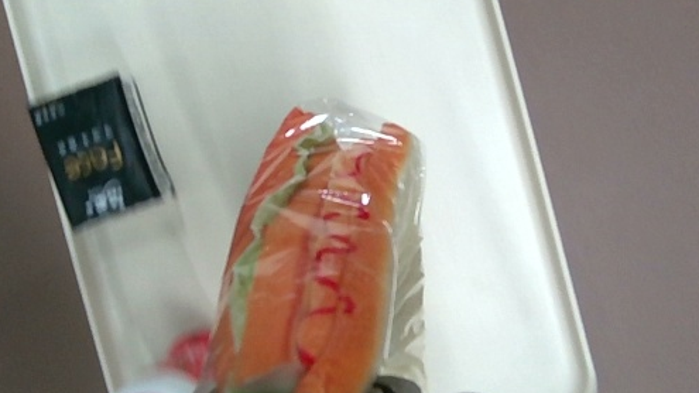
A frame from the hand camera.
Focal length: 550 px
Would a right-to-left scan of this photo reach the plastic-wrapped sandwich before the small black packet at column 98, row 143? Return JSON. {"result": "yes"}
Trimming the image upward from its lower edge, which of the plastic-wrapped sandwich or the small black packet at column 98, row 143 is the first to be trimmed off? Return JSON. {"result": "the plastic-wrapped sandwich"}
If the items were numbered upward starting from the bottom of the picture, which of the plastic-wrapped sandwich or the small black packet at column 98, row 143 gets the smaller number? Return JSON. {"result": "the plastic-wrapped sandwich"}
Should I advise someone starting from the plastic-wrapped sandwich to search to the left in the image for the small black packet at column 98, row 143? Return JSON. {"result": "yes"}
